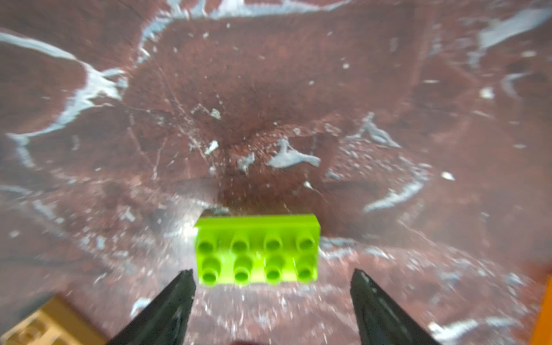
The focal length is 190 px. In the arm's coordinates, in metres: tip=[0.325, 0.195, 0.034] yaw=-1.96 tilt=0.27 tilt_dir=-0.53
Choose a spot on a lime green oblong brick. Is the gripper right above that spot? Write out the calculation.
Lime green oblong brick: at (257, 249)
Where the gripper would land: (272, 277)
Error right in the image ≈ -0.008 m
Error up in the image ≈ 0.013 m
Image right, in the arm's axes = (cos(yaw), sin(yaw)) = (cos(-1.96), sin(-1.96)) = (-0.379, -0.925)
Image up, in the arm's axes = (-sin(yaw), cos(yaw)) = (0.925, -0.379)
Move = error right * image right + error up * image up = -0.008 * (-0.379, -0.925) + 0.013 * (0.925, -0.379) = (0.015, 0.002) m
New position = tip + move = (0.325, 0.195) + (0.015, 0.002) = (0.340, 0.197) m
Length of the move = sqrt(0.015^2 + 0.002^2) = 0.015 m
Lined up (within 0.02 m)? 0.015 < 0.02, so yes
